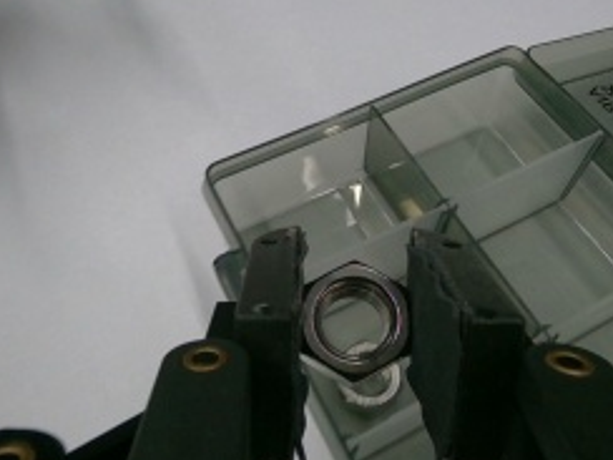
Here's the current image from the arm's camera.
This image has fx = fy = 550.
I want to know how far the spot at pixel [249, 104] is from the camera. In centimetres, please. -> roughly 25.3 centimetres
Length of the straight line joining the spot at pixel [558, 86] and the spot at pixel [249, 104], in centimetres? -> roughly 13.0 centimetres
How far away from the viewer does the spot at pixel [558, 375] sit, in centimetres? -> roughly 6.2 centimetres
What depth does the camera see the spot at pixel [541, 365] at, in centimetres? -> roughly 6.4 centimetres
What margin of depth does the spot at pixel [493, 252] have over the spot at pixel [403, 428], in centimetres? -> roughly 4.7 centimetres
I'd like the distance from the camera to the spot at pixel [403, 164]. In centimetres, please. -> roughly 18.9 centimetres
